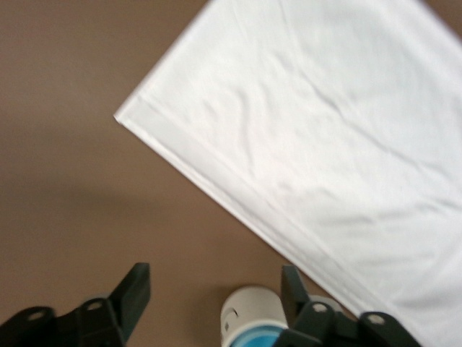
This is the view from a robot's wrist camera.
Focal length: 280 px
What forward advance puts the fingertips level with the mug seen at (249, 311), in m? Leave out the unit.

0.145

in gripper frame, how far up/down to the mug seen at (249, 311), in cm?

down 10.5

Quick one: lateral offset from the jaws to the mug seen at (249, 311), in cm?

right 2.9

